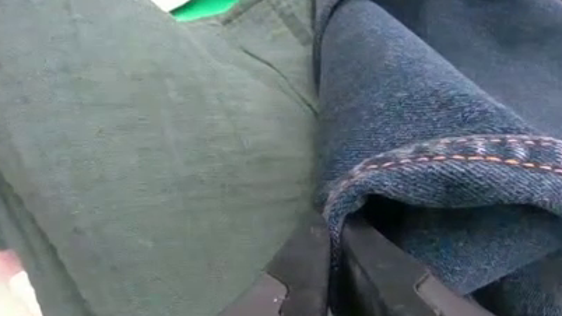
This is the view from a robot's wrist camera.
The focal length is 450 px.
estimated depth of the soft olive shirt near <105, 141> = 0.125 metres
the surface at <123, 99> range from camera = 0.130 metres
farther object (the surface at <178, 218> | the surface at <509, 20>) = the surface at <509, 20>
